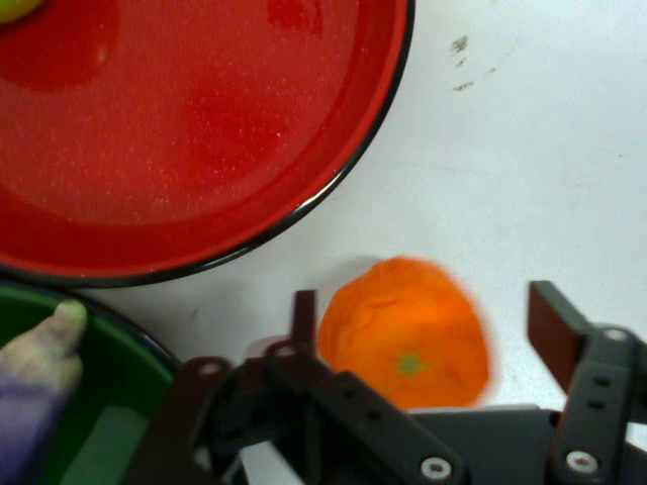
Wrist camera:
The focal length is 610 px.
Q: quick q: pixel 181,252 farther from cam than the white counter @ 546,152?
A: no
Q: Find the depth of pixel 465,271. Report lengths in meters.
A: approx. 0.274 m
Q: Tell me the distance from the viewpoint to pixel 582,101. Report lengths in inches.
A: approx. 11.3 in
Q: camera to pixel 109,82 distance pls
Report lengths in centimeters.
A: approx. 28.2 cm
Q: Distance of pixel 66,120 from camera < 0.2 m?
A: no
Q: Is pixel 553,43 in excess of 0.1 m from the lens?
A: yes
